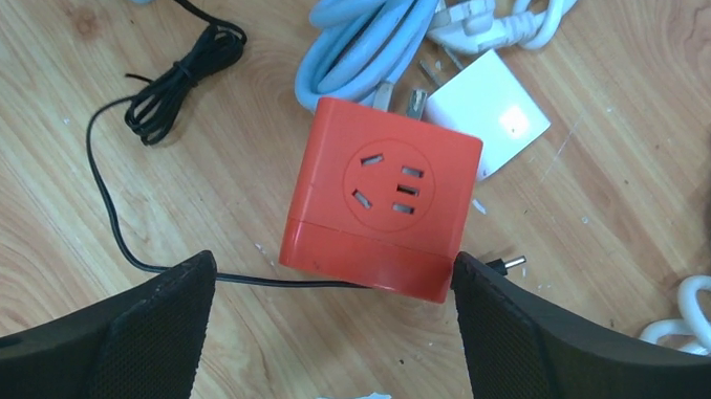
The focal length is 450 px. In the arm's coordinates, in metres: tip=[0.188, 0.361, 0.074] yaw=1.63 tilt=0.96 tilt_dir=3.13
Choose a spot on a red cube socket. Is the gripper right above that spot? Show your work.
Red cube socket: pixel (387, 169)
Where the gripper would land: (333, 262)
Error right in the picture ~ 0.018 m
Error up in the picture ~ 0.031 m
Picture right, in the arm's axes = (cos(yaw), sin(yaw)) = (cos(1.63), sin(1.63)) = (-0.059, 0.998)
Picture up, in the arm's axes = (-sin(yaw), cos(yaw)) = (-0.998, -0.059)
Move = error right * picture right + error up * picture up = 0.018 * (-0.059, 0.998) + 0.031 * (-0.998, -0.059) = (-0.032, 0.016) m
Goal = tip + move = (0.188, 0.361) + (-0.032, 0.016) = (0.156, 0.377) m
Distance to move = sqrt((-0.032)**2 + 0.016**2) = 0.036 m
Lined up (within 0.02 m)? 0.036 >= 0.02, so no
